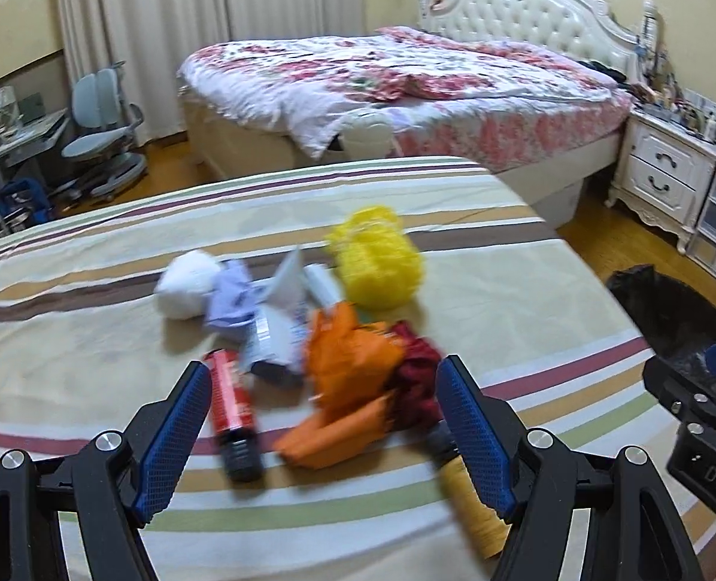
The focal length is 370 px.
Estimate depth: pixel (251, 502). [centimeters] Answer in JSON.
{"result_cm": 14.5}

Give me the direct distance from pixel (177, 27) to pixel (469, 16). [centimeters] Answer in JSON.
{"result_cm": 212.0}

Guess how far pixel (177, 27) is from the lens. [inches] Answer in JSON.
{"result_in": 74.2}

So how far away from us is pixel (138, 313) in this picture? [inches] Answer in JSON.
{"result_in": 9.3}

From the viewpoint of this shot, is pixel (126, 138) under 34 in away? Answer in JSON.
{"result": false}

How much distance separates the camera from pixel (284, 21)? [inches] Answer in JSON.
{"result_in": 90.4}

